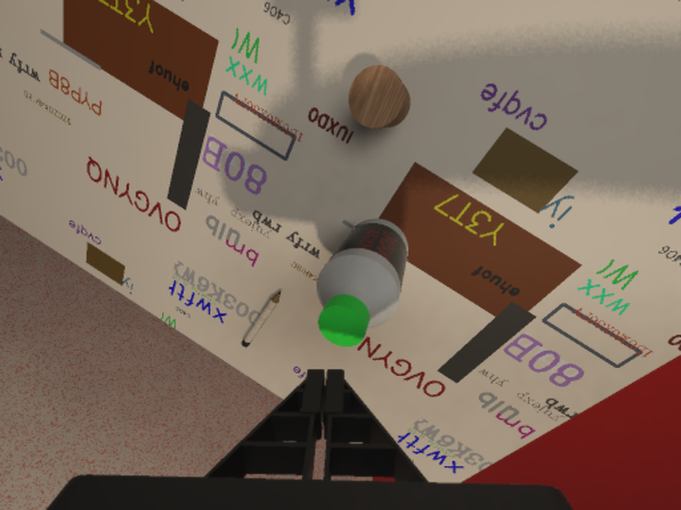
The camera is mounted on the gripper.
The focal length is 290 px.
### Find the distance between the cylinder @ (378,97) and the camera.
Relative to the camera, the cylinder @ (378,97) sits at a depth of 0.182 m.

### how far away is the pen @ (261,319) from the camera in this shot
The range from the camera to the pen @ (261,319) is 0.357 m.

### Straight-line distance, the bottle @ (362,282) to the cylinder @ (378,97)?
The vector from the bottle @ (362,282) to the cylinder @ (378,97) has a length of 0.116 m.

